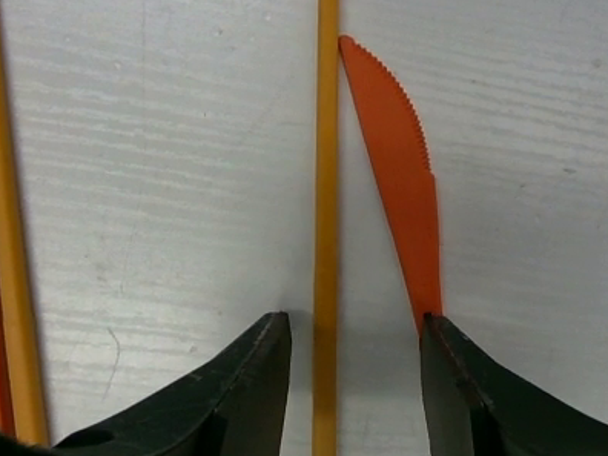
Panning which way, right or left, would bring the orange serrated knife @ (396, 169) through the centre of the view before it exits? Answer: right
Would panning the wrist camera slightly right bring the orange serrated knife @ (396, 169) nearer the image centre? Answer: yes
